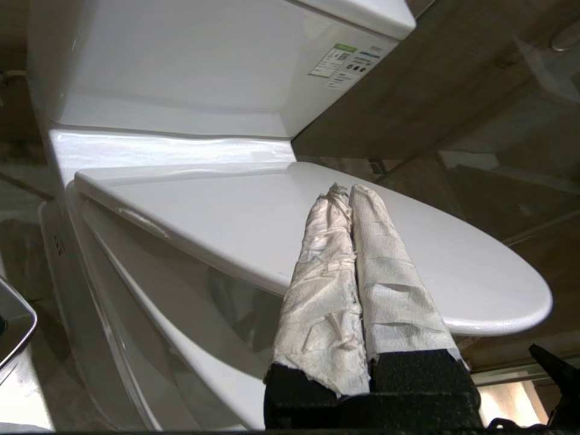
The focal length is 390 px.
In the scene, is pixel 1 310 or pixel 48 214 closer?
pixel 1 310

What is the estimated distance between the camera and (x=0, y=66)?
0.689 metres

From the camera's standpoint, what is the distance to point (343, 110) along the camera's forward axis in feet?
3.845

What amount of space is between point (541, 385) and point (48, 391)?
132.8 centimetres

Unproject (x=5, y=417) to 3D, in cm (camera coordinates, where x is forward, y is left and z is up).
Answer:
(67.8, 48.0, -33.8)

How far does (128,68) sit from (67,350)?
59.0 cm

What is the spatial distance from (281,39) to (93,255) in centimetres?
33.9

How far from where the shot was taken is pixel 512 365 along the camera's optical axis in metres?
1.239

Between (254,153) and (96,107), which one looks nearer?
(96,107)

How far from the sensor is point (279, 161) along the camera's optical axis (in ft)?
2.339

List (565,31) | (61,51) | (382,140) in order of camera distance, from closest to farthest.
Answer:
(61,51), (565,31), (382,140)

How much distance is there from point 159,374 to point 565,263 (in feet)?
5.277

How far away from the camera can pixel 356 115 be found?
122.4cm

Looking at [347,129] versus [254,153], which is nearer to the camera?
[254,153]

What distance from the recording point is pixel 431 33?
95.3cm

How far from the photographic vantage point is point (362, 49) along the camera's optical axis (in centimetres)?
52.2

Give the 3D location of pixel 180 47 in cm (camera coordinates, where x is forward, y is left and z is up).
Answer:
(43.3, 11.7, 18.4)

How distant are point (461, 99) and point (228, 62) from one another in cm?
109.9

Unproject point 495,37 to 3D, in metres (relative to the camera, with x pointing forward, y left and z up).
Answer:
(1.043, -0.562, 0.492)

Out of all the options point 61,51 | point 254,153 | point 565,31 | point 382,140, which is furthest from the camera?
point 382,140

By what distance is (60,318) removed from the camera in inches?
30.90

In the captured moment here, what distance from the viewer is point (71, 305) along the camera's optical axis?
2.479ft

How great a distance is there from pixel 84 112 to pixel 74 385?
0.534m
